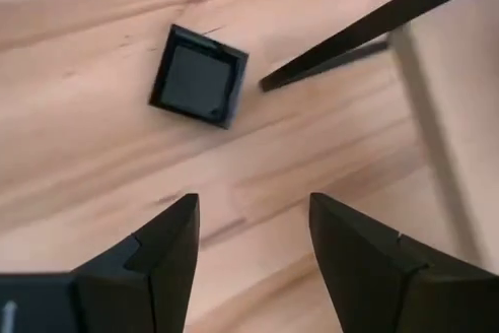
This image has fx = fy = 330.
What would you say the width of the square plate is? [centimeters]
6.2

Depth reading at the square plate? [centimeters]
25.1

